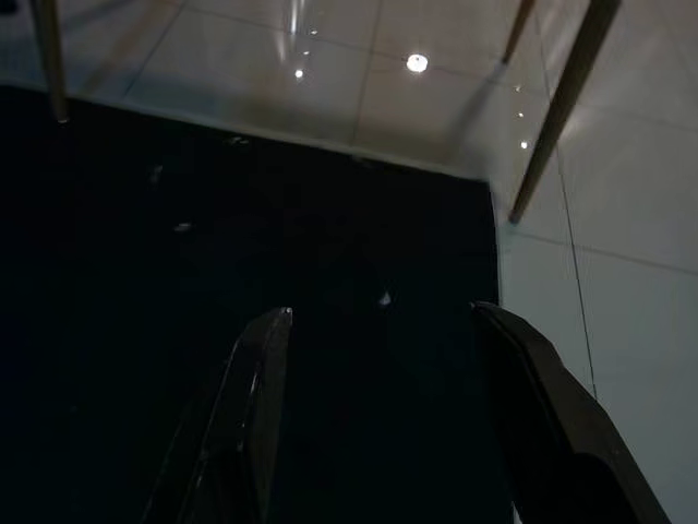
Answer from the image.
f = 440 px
Looking through the camera, point column 431, row 252 is about 91.4 centimetres away.
The distance from the camera to point column 562, row 401 comes out to 7.2 centimetres.
The depth at point column 686, row 294 is 96.9 centimetres.
The camera sees point column 506, row 195 at a depth of 103.4 centimetres.
Between point column 203, row 416 and point column 491, row 268, the greater distance from the camera belongs to point column 491, row 268.
Along the camera's viewing axis, point column 11, row 115 is 93.8 centimetres out.
